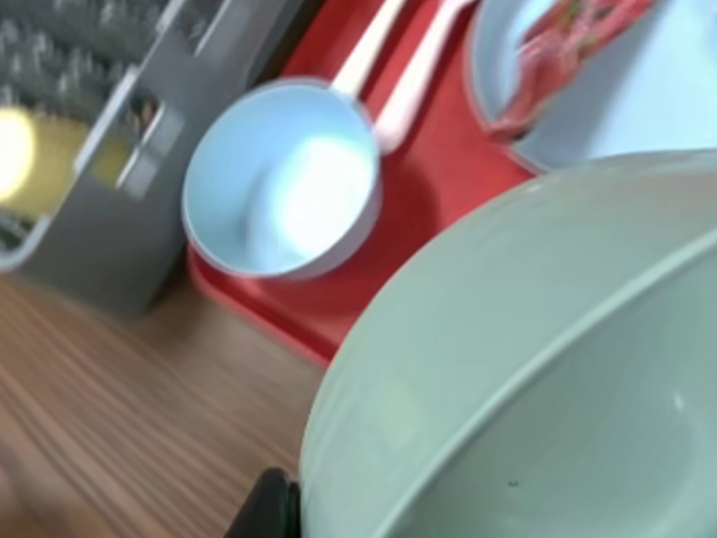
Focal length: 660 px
Question: which of the spot at pixel x=711, y=187 and the spot at pixel x=695, y=352 does the camera see from farther away
Answer: The spot at pixel x=695, y=352

Question: which of the spot at pixel x=169, y=321 and the spot at pixel x=699, y=518 does the camera see from farther away
Answer: The spot at pixel x=169, y=321

Question: which of the spot at pixel x=76, y=474 and the spot at pixel x=423, y=417 does the camera see from farther away
Answer: The spot at pixel x=76, y=474

Question: what depth is the spot at pixel x=110, y=390 at
(in centimetres)
Answer: 41.7 centimetres

Question: I need the actual distance from the spot at pixel x=169, y=321 to the spot at pixel x=76, y=474, not the on-screen one. (in centimetres)
Answer: 11.3 centimetres

